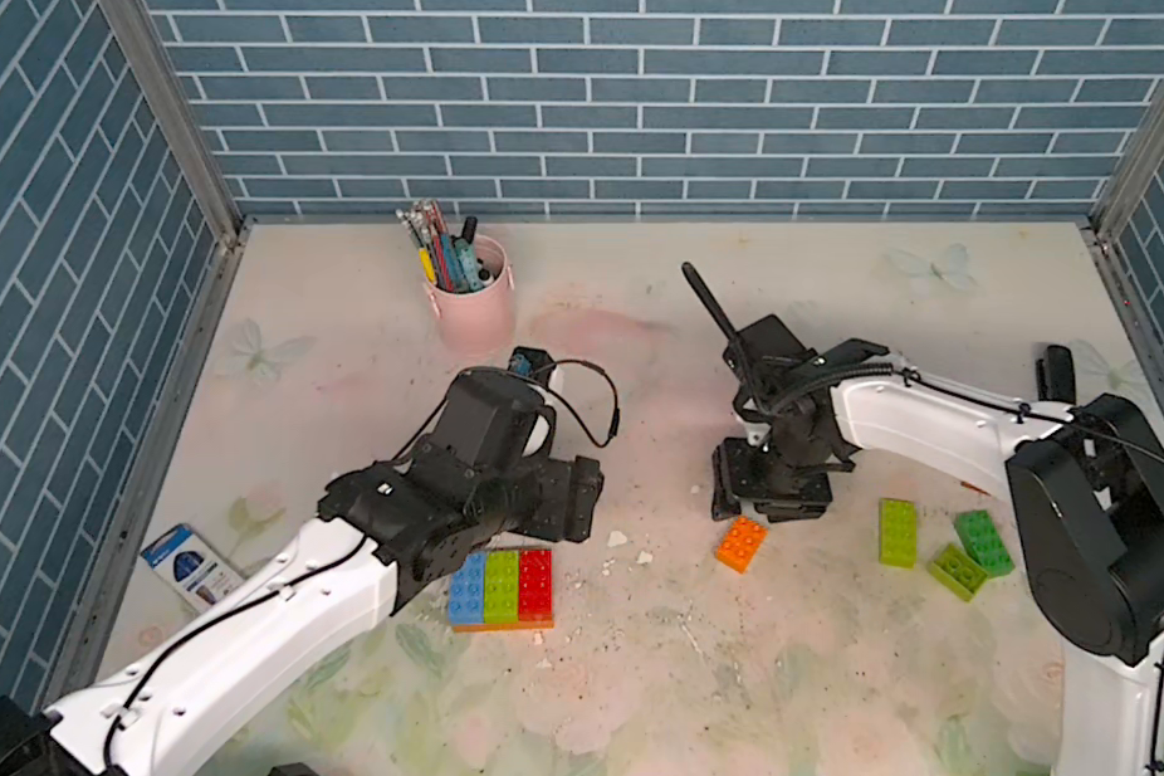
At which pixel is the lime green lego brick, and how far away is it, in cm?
(502, 571), 88.5 cm
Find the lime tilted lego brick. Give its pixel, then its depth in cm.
(953, 567), 91.0 cm
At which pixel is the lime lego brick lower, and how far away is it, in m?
(898, 518), 0.951 m
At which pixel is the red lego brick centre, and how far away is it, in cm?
(539, 590), 87.5 cm
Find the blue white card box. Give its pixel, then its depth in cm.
(199, 575), 90.6 cm
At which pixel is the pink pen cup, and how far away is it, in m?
(477, 322), 1.064 m
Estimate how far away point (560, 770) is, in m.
0.810
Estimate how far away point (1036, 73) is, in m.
1.102
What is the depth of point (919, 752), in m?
0.820
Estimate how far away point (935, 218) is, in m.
1.282
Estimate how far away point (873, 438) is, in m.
0.686
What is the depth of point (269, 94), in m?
1.114
